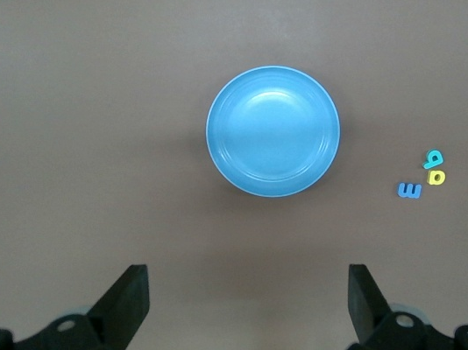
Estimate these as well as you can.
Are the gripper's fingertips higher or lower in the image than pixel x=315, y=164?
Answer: In the image, the gripper's fingertips appear lower than pixel x=315, y=164.
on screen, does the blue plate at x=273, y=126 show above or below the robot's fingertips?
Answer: The blue plate at x=273, y=126 appears above the robot's fingertips in the photo.
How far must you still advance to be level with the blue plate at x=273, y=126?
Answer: 360 millimeters more.
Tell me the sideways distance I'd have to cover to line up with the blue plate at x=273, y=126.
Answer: Close to 13 millimeters right.
